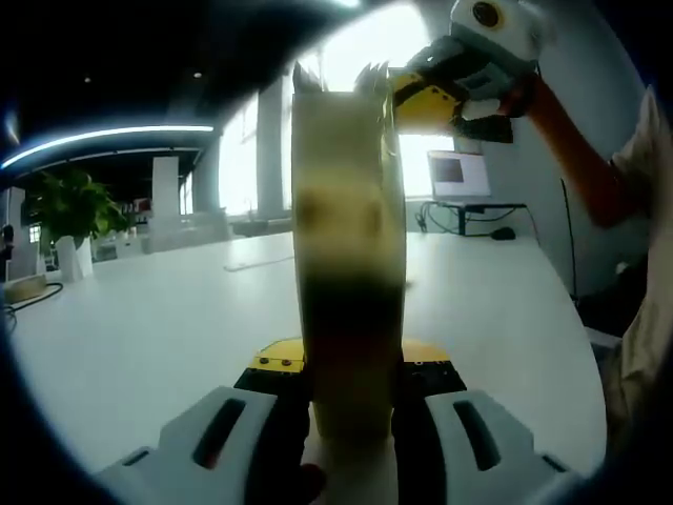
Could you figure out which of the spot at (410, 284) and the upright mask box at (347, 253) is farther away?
The spot at (410, 284).
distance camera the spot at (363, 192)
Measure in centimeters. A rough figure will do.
7cm.
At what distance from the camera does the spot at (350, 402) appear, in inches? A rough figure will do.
3in.
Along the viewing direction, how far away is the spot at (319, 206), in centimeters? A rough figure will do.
7cm.
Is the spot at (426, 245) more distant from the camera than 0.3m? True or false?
True.
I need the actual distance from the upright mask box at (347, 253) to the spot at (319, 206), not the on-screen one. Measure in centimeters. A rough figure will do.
2cm.
